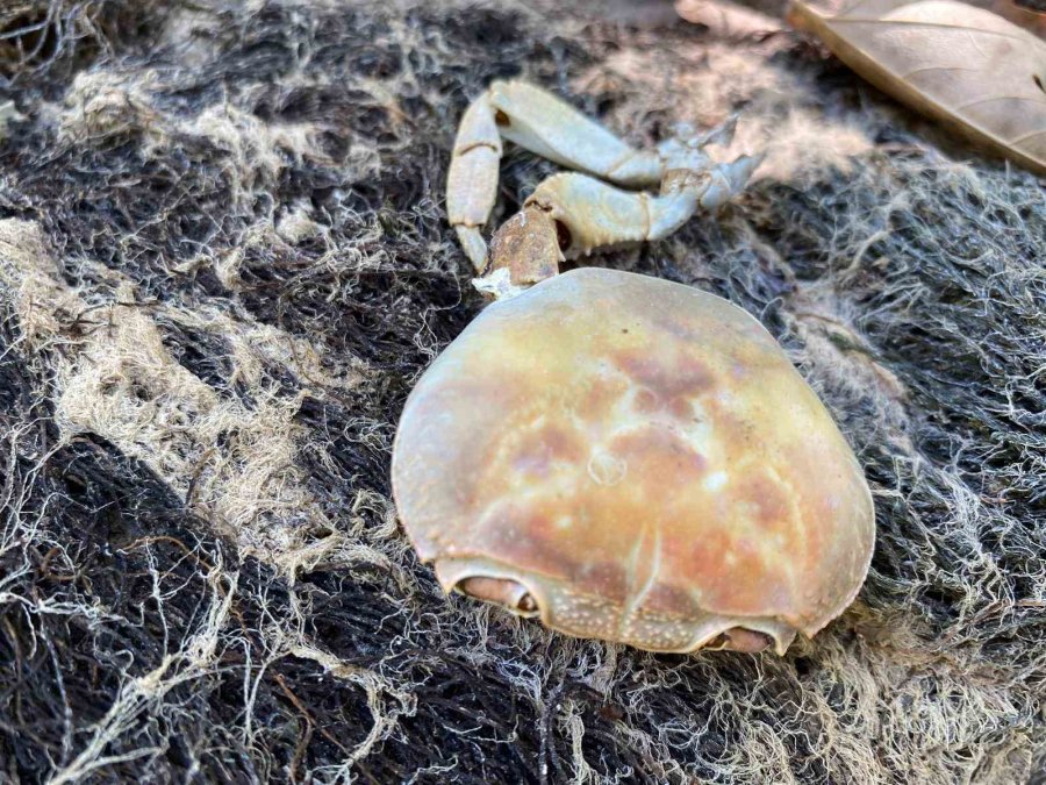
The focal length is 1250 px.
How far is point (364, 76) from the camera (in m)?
0.210
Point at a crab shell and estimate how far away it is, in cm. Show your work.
Location: (633, 468)
Edges: (410, 398), (871, 548)
Size in pixels = √((871 - 410)² + (548 - 398)²) = 485 px
Physical size ≈ 5.8 cm
Distance from the camera = focal length × physical size / size in pixels = 1250 × 5.8 / 485 = 14.9 cm
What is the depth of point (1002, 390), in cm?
18.0
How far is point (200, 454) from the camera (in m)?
0.166
